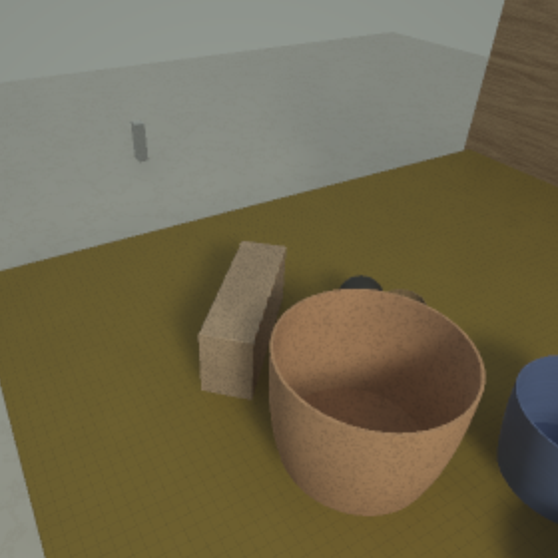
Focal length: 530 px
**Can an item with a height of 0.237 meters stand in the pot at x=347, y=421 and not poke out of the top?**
No.

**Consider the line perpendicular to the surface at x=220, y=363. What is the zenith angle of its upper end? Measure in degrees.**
90

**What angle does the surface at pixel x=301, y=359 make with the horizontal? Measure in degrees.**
84

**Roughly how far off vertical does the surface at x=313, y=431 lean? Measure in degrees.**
1

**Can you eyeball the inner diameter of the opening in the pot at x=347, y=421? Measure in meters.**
0.165

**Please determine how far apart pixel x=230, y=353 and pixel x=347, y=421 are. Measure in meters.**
0.135

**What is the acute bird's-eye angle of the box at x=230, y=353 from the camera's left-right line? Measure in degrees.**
79

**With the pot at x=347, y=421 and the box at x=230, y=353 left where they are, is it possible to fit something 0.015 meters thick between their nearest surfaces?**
Yes.

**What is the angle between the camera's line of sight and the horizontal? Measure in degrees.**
35

